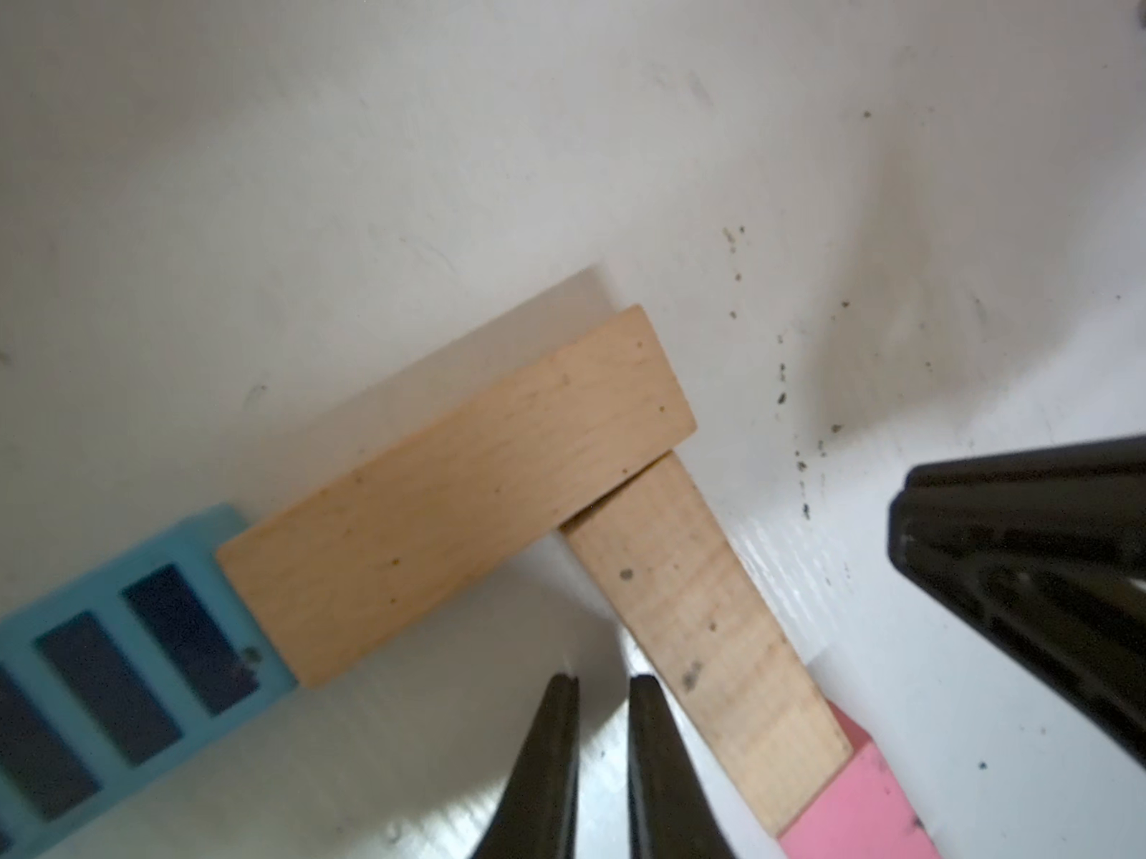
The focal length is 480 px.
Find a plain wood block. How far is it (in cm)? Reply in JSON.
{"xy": [348, 565], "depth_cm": 7.2}
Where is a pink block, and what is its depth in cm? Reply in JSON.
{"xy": [859, 821], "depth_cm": 10.3}
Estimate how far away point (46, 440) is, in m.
0.07
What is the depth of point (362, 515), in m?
0.07
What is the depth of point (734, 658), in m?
0.09
